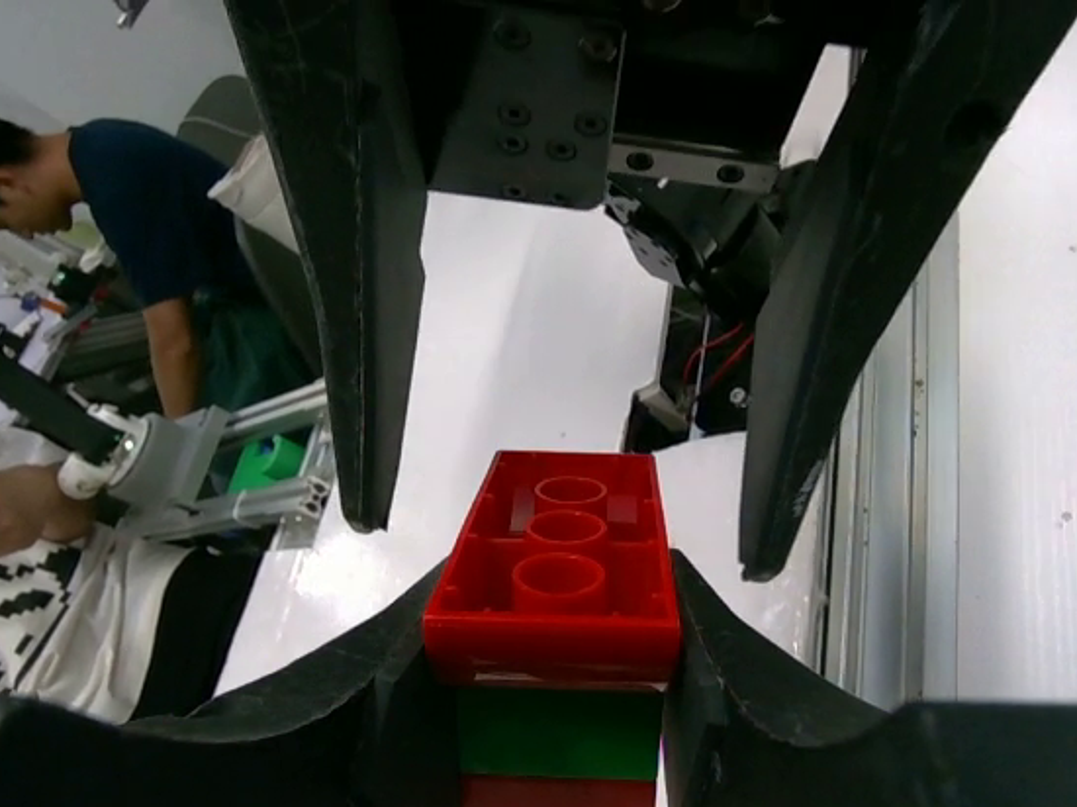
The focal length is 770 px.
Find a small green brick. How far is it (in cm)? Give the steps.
Pixel: (517, 733)
Edge pixels: (459, 730), (659, 737)
Span in the image = sqrt((659 - 459)^2 + (737 - 730)^2) = 200 px
Physical span ≈ 2.9 cm
Depth = focal length * physical span / span in the image = 770 * 2.9 / 200 = 11.2 cm
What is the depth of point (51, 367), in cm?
223.6
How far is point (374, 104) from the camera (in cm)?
11.1
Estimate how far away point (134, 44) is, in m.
2.329
